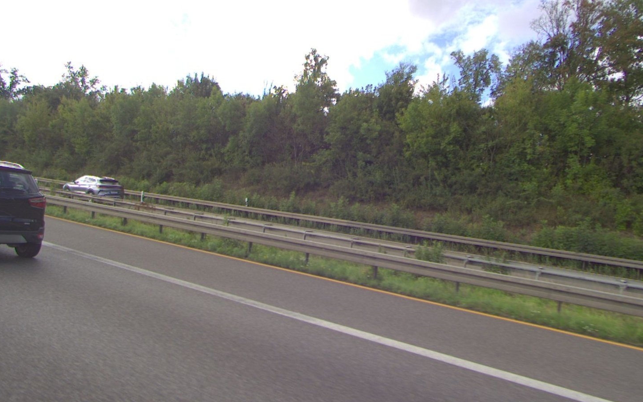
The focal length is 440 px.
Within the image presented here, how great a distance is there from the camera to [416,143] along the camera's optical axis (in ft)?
90.0

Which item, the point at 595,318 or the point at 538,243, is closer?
the point at 595,318

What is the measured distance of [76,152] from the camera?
157 feet

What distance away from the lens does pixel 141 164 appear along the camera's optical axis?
134ft

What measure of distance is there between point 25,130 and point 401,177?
47570 millimetres

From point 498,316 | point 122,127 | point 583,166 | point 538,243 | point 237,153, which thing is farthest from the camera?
point 122,127

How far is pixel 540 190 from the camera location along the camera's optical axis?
24.0m

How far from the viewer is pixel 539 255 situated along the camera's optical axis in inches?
811

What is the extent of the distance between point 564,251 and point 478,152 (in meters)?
8.26

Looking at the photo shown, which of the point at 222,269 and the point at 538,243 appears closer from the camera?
the point at 222,269

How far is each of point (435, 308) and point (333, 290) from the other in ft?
6.60

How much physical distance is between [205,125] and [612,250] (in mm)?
30849

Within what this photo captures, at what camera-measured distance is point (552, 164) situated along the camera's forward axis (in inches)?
1016

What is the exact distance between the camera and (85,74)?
225 feet

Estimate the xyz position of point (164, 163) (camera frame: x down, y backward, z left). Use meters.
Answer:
(-2.93, -36.22, 12.92)

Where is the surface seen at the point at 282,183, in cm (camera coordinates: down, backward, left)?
(-117, -3095, 275)

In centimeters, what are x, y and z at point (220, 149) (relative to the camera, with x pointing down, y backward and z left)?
(-420, -3704, 849)

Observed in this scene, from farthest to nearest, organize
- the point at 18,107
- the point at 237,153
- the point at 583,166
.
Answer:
1. the point at 18,107
2. the point at 237,153
3. the point at 583,166

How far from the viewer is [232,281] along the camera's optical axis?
27.3 ft

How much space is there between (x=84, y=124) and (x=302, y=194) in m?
32.0

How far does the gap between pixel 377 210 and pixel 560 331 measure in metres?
19.6

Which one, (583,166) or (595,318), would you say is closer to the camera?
(595,318)

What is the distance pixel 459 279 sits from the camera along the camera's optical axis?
29.9 ft
